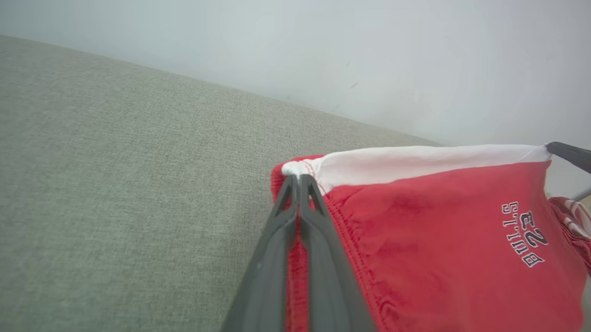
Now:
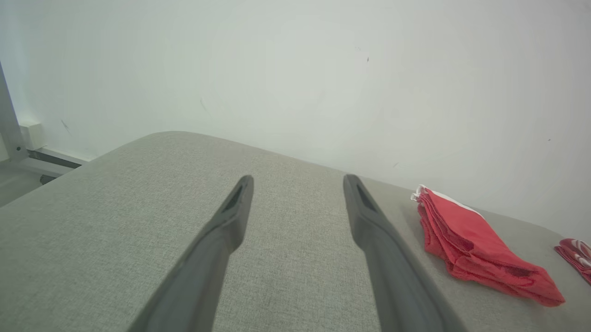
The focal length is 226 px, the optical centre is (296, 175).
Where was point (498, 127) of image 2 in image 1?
[502, 40]
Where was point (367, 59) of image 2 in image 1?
out of view
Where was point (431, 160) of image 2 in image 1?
[405, 84]
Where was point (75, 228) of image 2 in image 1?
out of view
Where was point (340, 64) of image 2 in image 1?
out of view
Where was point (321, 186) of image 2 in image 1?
[208, 149]
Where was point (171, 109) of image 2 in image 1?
out of view
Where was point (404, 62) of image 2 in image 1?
out of view
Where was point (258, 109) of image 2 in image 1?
out of view
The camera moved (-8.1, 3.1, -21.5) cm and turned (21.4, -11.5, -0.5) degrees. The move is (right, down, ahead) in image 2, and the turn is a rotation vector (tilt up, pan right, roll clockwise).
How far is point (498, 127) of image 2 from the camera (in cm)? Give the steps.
In image 1: (502, 40)
Lens distortion: too large to triangulate
Depth by eye ≈ 60.5 cm
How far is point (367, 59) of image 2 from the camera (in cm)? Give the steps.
In image 1: out of view, so can't triangulate
Depth by eye ≈ 56.7 cm
